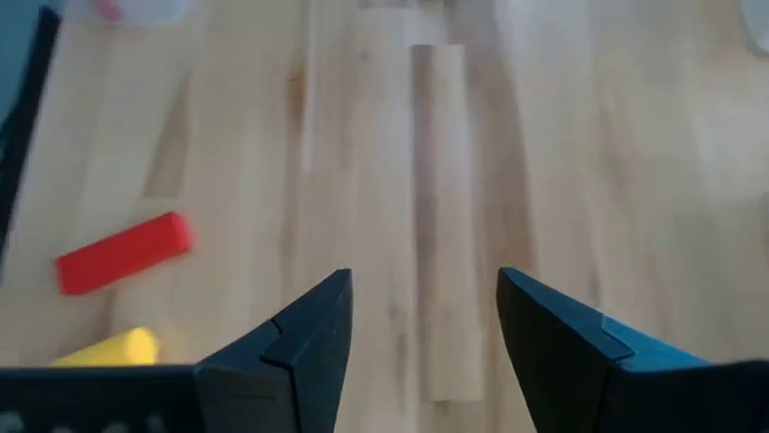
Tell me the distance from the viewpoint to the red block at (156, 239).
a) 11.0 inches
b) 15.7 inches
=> a)
